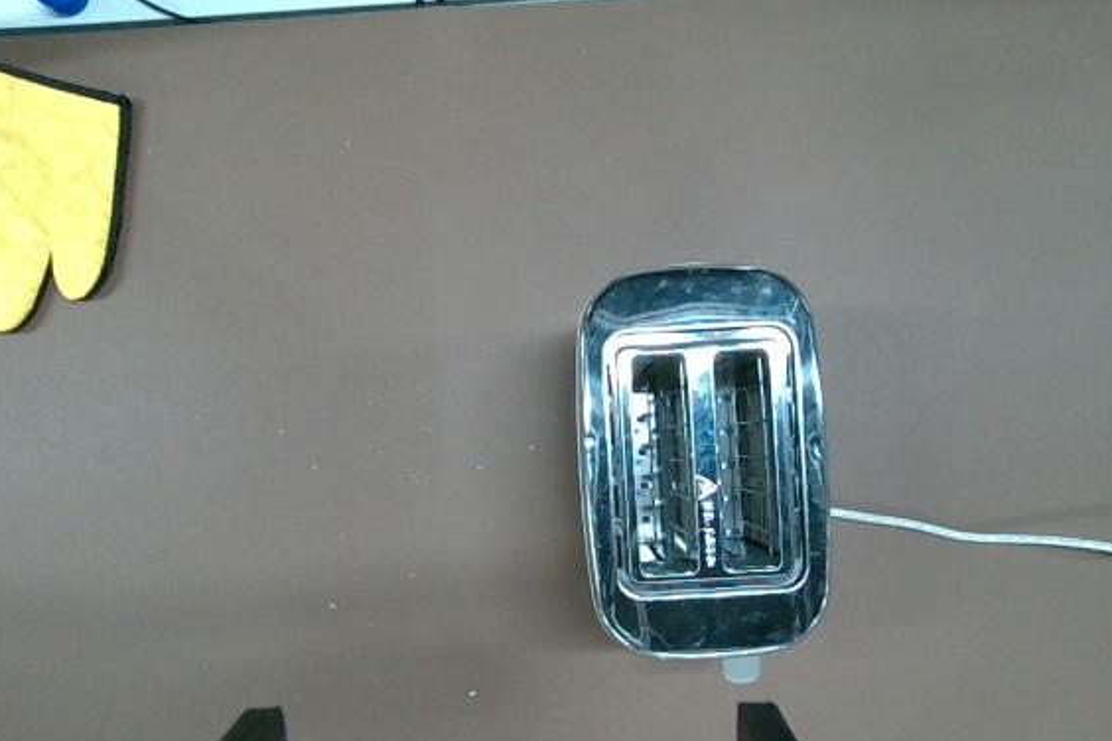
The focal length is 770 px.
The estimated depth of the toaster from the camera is 48.4 cm.
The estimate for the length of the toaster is 24.3 cm.
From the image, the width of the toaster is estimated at 15.4 cm.
